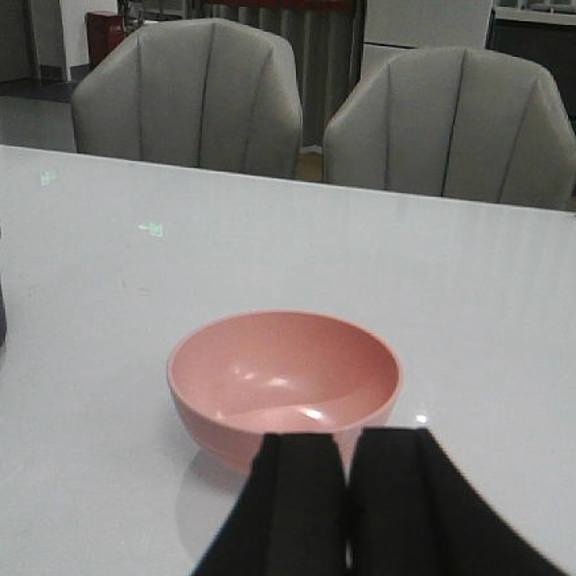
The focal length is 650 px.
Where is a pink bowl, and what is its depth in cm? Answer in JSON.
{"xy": [251, 375], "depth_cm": 43.1}
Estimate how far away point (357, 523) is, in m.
0.094
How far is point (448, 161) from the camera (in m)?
1.335
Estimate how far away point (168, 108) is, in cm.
140.6
